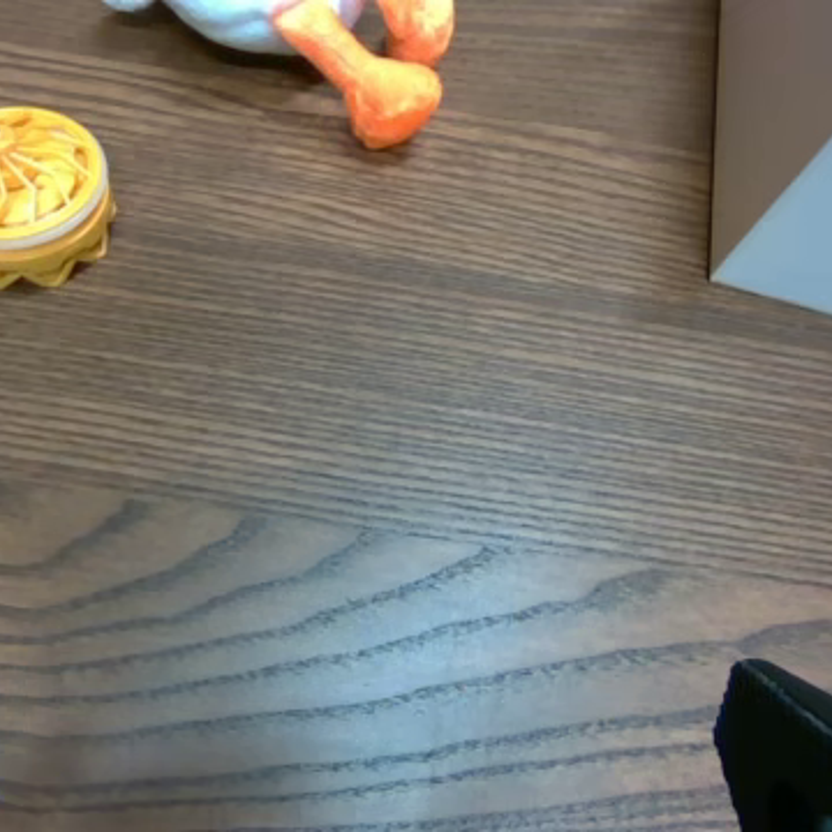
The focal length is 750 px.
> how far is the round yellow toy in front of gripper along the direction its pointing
Approximately 0.136 m.
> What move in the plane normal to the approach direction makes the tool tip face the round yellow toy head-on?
0.093 m left / 0.037 m up.
